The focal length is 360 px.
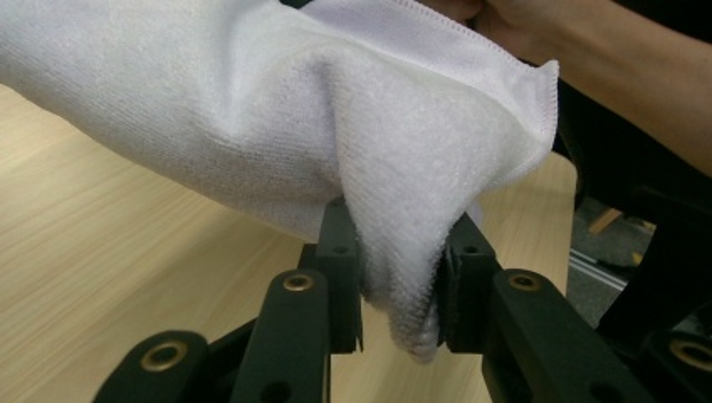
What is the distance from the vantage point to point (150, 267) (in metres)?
0.247

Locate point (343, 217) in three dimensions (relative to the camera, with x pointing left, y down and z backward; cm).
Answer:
(0.3, 0.4, -9.3)

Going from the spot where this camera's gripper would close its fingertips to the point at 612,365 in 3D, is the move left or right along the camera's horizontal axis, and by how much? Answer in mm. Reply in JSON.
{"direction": "right", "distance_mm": 25}

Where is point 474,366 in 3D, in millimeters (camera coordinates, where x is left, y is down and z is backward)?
(-82, 114, -247)

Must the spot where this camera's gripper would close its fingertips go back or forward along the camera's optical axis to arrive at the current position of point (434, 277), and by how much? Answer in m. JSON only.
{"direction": "back", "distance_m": 0.026}

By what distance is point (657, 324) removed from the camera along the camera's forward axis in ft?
1.448

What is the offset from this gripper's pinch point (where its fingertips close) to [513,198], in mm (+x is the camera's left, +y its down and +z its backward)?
(-156, -9, -269)

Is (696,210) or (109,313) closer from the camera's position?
(109,313)

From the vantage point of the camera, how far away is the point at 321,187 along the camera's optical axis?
10.4 cm

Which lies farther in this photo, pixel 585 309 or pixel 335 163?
pixel 585 309

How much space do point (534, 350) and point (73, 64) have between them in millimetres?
121

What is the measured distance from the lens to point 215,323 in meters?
0.232

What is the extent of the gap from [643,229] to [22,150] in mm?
1803

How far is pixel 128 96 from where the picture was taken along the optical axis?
0.304 ft

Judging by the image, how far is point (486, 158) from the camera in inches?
3.67

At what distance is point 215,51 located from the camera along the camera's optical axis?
0.100m

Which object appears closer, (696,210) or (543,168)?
(696,210)

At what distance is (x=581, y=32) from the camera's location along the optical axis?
0.237m

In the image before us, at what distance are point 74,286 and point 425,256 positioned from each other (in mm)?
244

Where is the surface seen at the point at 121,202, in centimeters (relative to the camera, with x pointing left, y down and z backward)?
(17.8, 0.1, -27.7)

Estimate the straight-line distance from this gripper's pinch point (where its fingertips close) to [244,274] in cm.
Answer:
17.7

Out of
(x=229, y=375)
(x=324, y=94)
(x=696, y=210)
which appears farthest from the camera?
(x=696, y=210)

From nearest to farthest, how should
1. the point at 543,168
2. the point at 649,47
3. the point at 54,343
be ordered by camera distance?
the point at 54,343 → the point at 649,47 → the point at 543,168

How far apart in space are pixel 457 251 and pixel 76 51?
108mm

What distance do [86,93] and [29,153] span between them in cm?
27.6

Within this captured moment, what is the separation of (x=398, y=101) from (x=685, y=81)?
26.5cm

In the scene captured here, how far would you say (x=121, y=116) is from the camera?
94 millimetres
